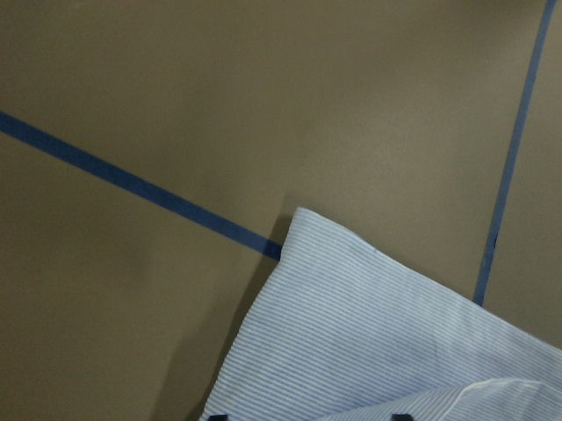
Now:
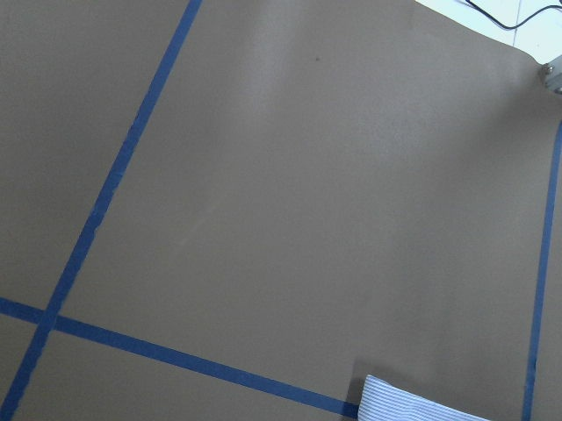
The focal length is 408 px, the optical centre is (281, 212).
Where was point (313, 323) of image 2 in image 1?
[239, 142]
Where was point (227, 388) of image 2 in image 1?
[117, 195]
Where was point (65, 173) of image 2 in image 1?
out of view
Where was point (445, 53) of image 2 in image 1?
out of view
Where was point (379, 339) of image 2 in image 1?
[319, 178]
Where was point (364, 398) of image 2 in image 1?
[292, 231]
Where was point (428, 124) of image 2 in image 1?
out of view
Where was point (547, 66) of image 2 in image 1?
out of view
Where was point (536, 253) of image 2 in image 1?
[510, 125]
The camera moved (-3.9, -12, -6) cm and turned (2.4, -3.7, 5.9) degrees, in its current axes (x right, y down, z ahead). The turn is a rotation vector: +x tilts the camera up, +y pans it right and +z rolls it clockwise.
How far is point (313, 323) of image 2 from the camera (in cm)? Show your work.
In image 1: (239, 142)
Lens distortion: small
Without the rotation = (239, 142) rotated by (-2.4, 3.7, -5.9) degrees = (260, 163)
Shift in y = 163 - 323 = -160 px
Pixels from centre = 163 - 212 = -49 px
Depth = (focal length * move down - pixels from centre * move ahead) / shift = (408 * (-12) - (-49) * (-6)) / (-160) = (-4896 - 294) / (-160) = -5190 / (-160) = 32.4 cm
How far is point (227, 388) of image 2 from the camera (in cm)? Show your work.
In image 1: (117, 195)
Lens distortion: small
Without the rotation = (117, 195) rotated by (-2.4, 3.7, -5.9) degrees = (147, 227)
Shift in y = 227 - 388 = -161 px
Pixels from centre = 227 - 212 = 15 px
Depth = (focal length * move down - pixels from centre * move ahead) / shift = (408 * (-12) - 15 * (-6)) / (-161) = (-4896 - (-90)) / (-161) = -4806 / (-161) = 29.9 cm
